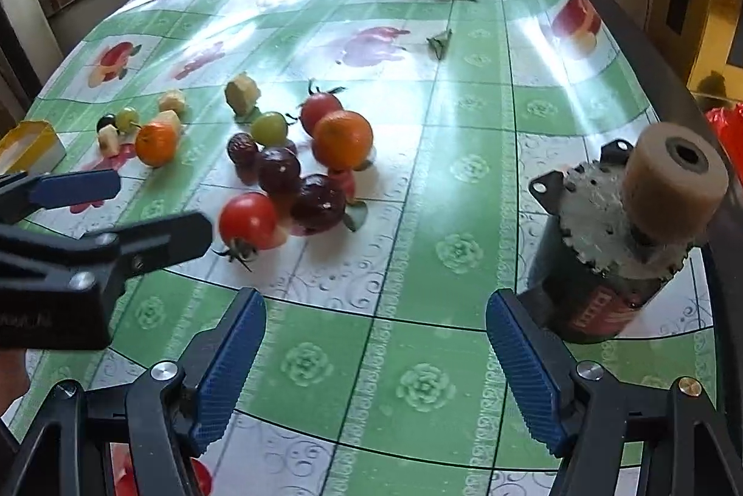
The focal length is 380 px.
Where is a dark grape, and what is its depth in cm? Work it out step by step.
Pixel: (276, 165)
Edge pixels: (278, 146), (278, 195)
Size in pixels = 195 − 146 = 49 px
Real size ≈ 2.9 cm
Depth = focal length × real size ÷ size in pixels = 380 × 2.9 ÷ 49 = 22.5 cm
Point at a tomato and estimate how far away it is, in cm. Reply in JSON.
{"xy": [246, 220], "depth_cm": 18.1}
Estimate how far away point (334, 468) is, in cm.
11.8
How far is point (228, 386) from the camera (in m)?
0.077
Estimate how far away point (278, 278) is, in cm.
18.5
